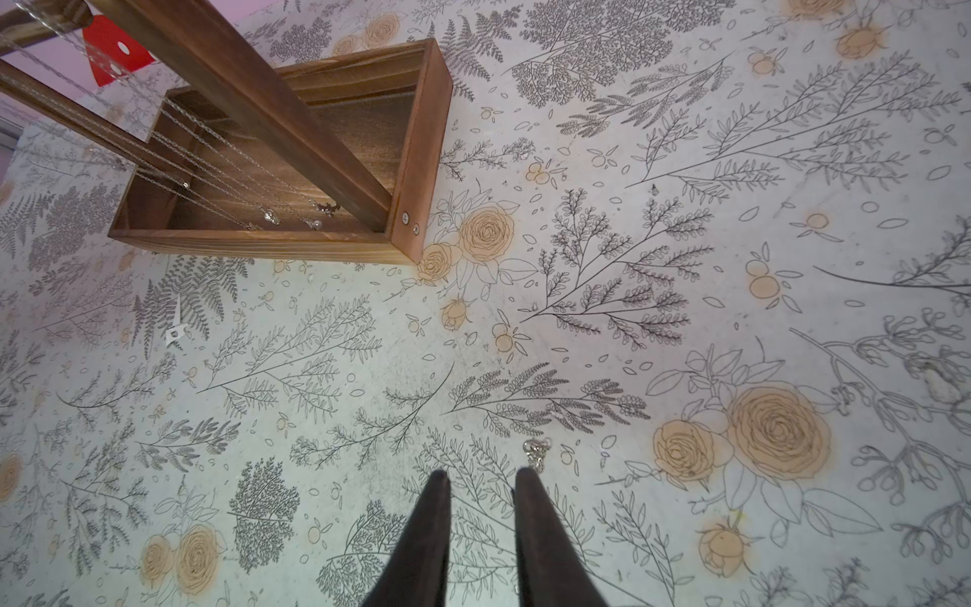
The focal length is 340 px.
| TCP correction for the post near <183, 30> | 0.105 meters to the left and 0.113 meters up |
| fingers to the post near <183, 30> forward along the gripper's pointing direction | 0.081 meters |
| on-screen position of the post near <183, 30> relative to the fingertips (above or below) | above |
